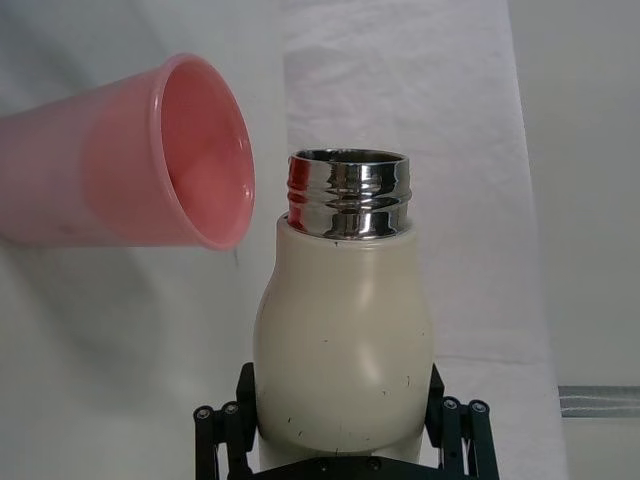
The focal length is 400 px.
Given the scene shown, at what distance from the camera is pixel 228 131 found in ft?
0.54

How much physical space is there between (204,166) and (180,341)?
131 mm

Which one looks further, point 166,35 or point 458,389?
point 458,389

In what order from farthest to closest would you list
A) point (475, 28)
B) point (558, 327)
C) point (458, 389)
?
1. point (558, 327)
2. point (475, 28)
3. point (458, 389)

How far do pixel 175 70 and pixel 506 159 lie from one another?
48.5cm

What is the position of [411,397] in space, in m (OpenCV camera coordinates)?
(0.030, 0.052, 0.136)

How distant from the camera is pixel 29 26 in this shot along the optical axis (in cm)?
16.9

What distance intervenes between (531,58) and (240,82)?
0.65 meters

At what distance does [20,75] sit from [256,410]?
0.552ft

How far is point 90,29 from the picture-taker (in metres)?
0.20

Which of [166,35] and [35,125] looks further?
[166,35]

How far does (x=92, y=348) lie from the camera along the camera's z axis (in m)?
0.18

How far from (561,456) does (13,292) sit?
0.56 meters

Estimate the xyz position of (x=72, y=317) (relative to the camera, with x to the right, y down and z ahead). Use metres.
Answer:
(-0.113, 0.032, 0.175)

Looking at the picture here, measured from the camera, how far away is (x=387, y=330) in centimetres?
12.6

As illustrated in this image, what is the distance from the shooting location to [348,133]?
565 millimetres

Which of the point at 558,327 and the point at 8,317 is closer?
the point at 8,317

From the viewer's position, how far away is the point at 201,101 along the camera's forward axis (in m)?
0.15

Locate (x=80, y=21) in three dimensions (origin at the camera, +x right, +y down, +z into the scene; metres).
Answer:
(-0.122, -0.113, 0.196)

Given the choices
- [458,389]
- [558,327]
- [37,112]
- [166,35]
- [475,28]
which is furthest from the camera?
[558,327]

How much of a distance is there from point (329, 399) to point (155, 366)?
0.14m

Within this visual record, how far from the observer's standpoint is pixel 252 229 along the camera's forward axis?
37.7 cm

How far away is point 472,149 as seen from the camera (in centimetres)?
52.5
